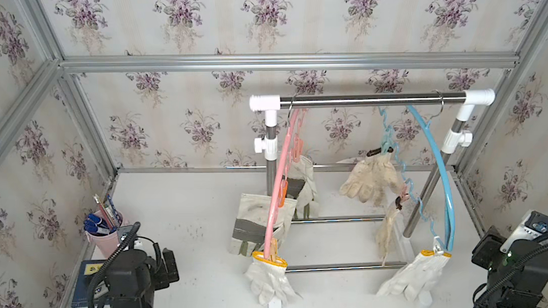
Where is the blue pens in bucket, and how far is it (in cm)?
(106, 220), 98.0 cm
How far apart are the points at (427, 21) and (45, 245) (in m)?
1.125
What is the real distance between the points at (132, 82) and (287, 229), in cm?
60.4
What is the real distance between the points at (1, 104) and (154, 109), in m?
0.396
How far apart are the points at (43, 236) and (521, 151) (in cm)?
127.7
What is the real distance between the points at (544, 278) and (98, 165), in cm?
120.3
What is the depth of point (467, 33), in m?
0.941
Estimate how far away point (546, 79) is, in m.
0.916
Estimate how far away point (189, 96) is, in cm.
107.4
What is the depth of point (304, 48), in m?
0.981
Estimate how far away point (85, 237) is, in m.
0.957
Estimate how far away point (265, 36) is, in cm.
95.3
